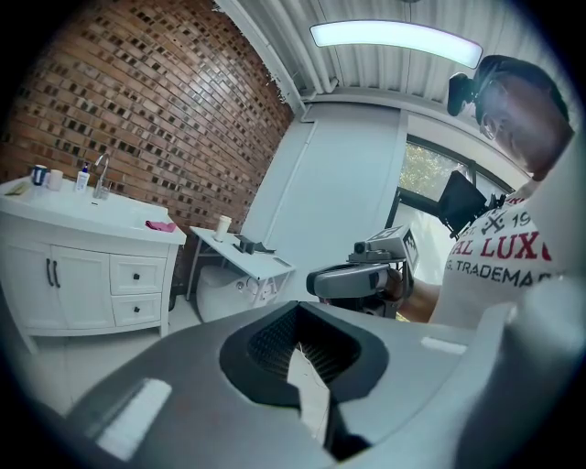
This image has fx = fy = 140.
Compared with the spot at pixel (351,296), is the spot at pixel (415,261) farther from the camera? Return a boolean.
True
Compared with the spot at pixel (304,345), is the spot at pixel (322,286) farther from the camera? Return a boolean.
True
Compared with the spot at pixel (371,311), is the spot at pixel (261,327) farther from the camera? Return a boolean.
False
